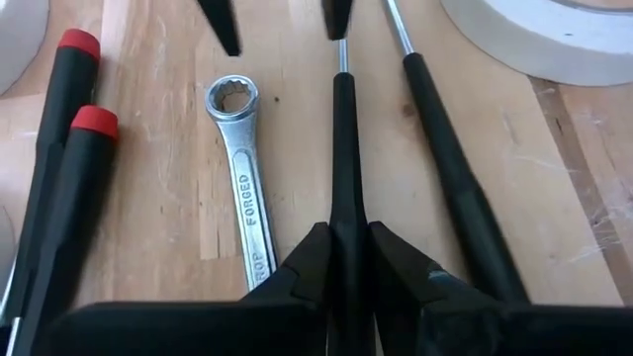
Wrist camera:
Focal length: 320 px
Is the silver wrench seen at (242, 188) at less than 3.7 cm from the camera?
no
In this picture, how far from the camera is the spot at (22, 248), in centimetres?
roughly 9.1 cm
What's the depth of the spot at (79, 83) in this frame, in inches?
roughly 4.1 in
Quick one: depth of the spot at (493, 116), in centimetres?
roughly 9.4 cm
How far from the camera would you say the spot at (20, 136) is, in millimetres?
roughly 103 mm
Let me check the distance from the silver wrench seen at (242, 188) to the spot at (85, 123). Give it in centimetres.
roughly 5.6 cm
